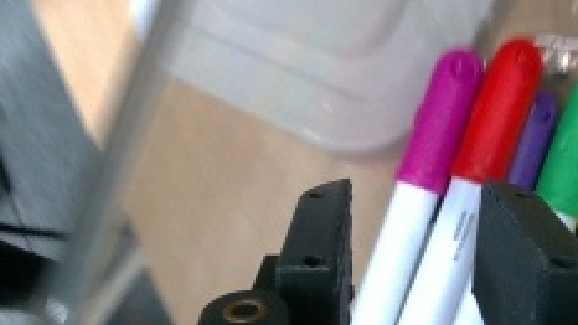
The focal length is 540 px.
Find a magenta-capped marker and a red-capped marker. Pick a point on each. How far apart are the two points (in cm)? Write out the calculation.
Magenta-capped marker: pixel (420, 192), depth ≈ 17.6 cm
Red-capped marker: pixel (465, 204), depth ≈ 17.0 cm
Difference across the image ≈ 1.4 cm
Depth difference = 17.6 - 17.0 = 0.6 cm
Distance = √(difference across the image² + depth difference²) = √(1.4² + 0.6²) = 1.5 cm
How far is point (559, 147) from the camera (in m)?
0.170
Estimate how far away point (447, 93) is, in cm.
17.5
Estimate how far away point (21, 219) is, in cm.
120.0
